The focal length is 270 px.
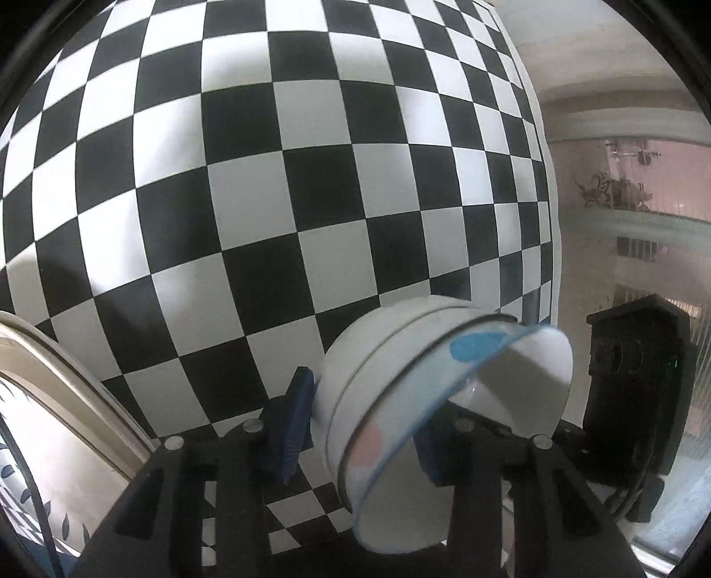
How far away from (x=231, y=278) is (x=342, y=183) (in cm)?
7.6

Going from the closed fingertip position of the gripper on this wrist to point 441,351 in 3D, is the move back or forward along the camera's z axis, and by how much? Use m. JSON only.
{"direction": "back", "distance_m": 0.053}

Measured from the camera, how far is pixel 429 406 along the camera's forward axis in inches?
2.53

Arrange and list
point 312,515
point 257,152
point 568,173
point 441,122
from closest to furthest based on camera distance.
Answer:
point 257,152, point 441,122, point 312,515, point 568,173

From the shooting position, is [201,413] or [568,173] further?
[568,173]

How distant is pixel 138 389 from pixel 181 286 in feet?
0.218

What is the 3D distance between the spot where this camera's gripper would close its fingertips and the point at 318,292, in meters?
0.045

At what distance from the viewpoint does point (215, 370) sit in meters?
0.128

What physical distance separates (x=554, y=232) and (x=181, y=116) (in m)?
0.355

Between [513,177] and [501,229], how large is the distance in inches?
2.19

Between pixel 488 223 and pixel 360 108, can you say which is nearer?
pixel 360 108

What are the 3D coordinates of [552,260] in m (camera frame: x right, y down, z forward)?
(0.230, -0.046, 0.254)

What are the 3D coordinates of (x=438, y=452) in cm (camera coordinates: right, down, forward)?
(2.4, 4.4, 6.7)

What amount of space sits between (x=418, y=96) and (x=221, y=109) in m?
0.124

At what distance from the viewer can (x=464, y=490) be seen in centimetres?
5.0

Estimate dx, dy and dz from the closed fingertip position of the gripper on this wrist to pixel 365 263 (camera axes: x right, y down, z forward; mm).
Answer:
(6, -55, 22)

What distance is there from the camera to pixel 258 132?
110 mm

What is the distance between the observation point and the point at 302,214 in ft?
0.431

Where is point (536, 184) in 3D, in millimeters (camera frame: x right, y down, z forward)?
(190, -121, 219)

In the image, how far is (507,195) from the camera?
7.84 inches

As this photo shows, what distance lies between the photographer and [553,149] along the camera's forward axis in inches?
11.40

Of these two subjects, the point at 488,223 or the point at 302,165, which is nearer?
the point at 302,165

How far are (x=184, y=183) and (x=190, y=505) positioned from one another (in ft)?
0.424

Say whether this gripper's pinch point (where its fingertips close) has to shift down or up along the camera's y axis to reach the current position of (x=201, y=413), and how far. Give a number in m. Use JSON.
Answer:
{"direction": "down", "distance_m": 0.030}

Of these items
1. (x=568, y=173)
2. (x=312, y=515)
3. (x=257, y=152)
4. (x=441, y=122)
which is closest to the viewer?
(x=257, y=152)

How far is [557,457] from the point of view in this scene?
53 mm

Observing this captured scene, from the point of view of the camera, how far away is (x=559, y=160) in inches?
11.48
